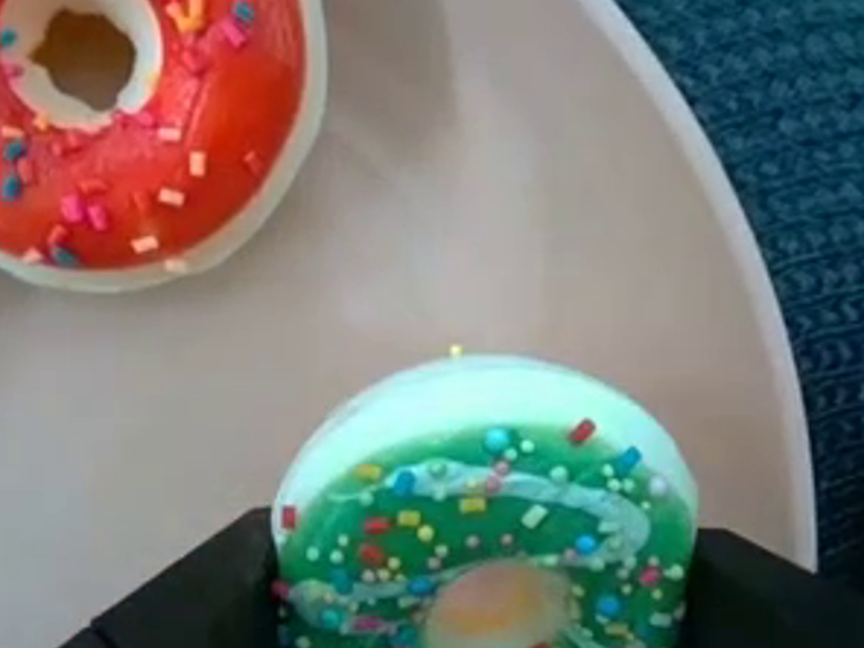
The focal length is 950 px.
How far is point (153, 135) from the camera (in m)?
0.086
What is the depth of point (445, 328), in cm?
11.8
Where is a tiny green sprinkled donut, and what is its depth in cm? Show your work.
Location: (488, 497)
Opposite edges: (281, 579), (684, 579)
Apparent span = 684 - 281 = 403 px
Actual span: about 3.8 cm
Distance from the camera = focal length * actual span / apparent span = 950 * 3.8 / 403 = 9.0 cm
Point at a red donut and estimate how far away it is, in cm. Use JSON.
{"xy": [106, 194], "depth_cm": 8.7}
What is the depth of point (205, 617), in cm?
7.6
